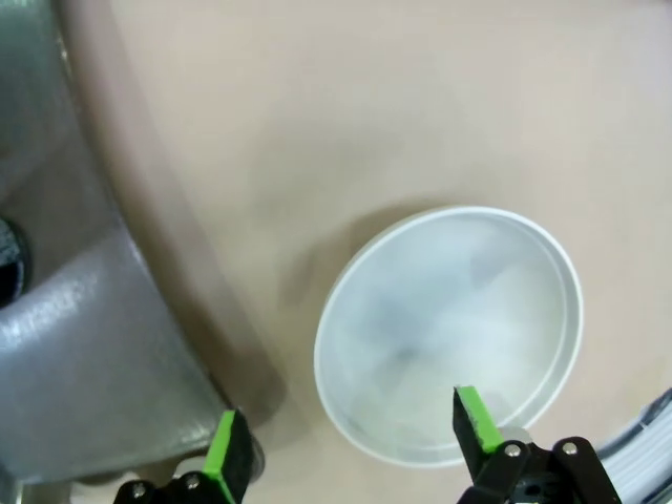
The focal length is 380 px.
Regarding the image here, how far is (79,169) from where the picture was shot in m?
0.13

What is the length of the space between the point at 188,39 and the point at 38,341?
0.524 ft

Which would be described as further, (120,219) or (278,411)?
(278,411)

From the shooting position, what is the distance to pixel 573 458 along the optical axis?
7.5cm

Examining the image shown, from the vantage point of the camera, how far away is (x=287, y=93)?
0.507 feet

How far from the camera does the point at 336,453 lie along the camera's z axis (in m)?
0.20

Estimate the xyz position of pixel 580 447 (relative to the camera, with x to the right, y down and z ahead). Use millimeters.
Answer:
(68, 51, 78)

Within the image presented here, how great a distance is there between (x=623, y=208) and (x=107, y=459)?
1.156 ft

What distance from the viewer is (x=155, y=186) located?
0.15 m

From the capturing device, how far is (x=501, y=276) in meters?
0.18

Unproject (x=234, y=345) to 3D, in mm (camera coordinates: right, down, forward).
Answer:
(-45, 41, 176)

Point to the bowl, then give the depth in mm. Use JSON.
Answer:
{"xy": [452, 336], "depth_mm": 182}

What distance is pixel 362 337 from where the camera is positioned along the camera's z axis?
0.17 m

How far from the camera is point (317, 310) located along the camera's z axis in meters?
0.18

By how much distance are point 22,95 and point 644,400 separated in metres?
0.49

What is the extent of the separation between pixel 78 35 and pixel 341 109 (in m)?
0.13

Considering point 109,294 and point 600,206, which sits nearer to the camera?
point 109,294
